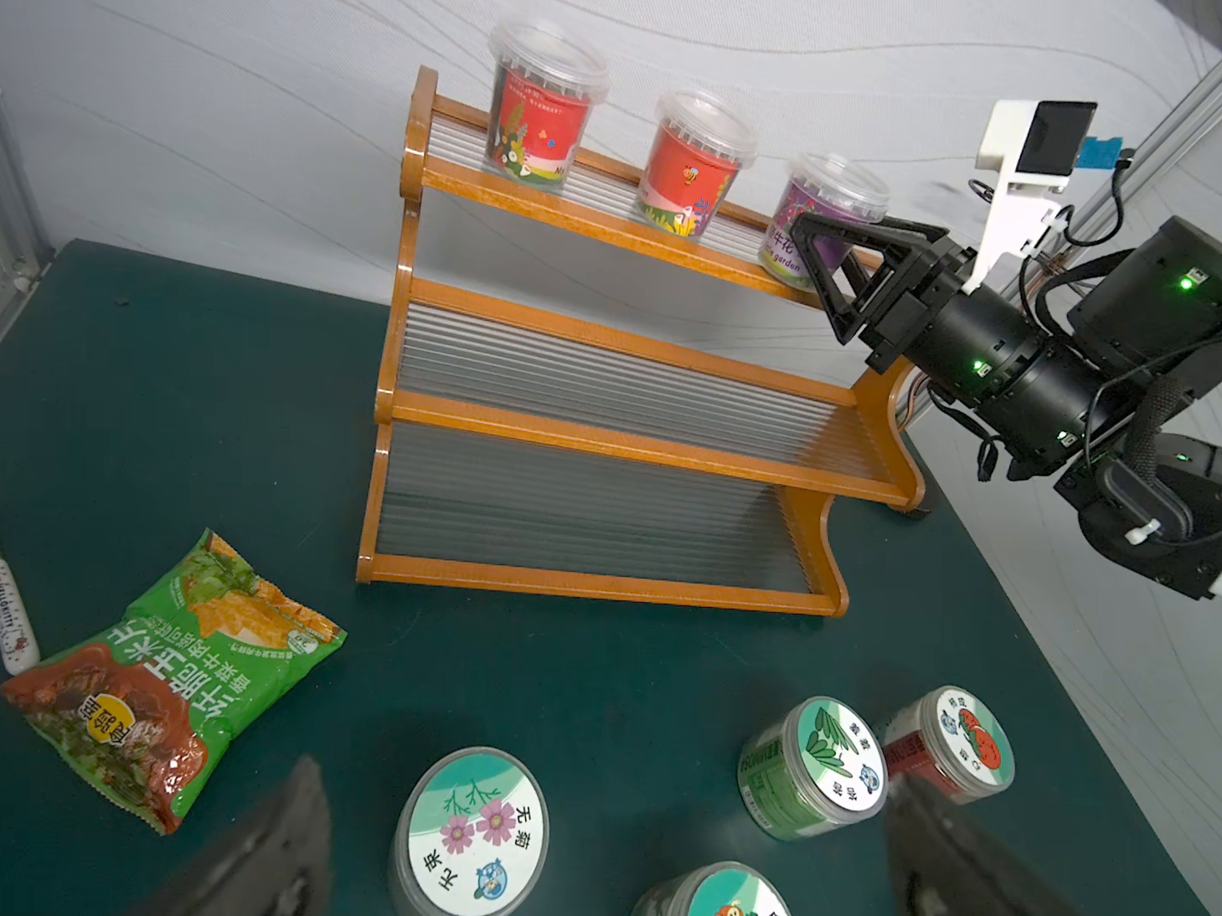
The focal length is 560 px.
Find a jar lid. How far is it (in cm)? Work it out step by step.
Pixel: (704, 120)
Endpoints: (661, 98), (757, 146)
Apparent size = √((757 - 661)² + (146 - 98)²) = 107 px
True size ≈ 6.5 cm
Depth = focal length × true size / apparent size = 560 × 6.5 / 107 = 34.0 cm
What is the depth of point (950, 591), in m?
0.737
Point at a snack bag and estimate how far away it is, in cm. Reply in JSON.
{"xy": [141, 702], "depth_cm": 32.8}
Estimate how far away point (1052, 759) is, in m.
0.626
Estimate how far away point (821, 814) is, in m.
0.411
